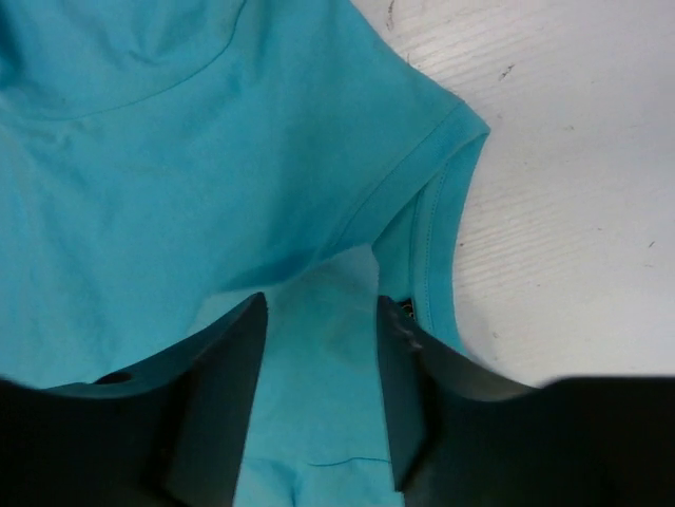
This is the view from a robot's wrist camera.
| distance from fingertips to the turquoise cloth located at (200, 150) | 11.7cm |
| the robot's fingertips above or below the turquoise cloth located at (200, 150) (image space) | below |
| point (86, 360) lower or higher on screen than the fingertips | lower |
